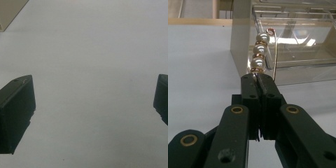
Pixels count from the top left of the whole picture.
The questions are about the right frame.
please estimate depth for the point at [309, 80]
The distance between the lens and the point at [309, 80] is 313 mm.
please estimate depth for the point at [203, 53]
The distance between the lens and the point at [203, 53] is 325 mm.
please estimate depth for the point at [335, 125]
The distance between the lens and the point at [335, 125] is 249 mm.
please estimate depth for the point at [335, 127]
The distance between the lens and the point at [335, 127] is 247 mm.
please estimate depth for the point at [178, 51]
The distance between the lens and the point at [178, 51] is 315 mm.
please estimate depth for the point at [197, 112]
The distance between the lens and the point at [197, 112] is 219 mm.
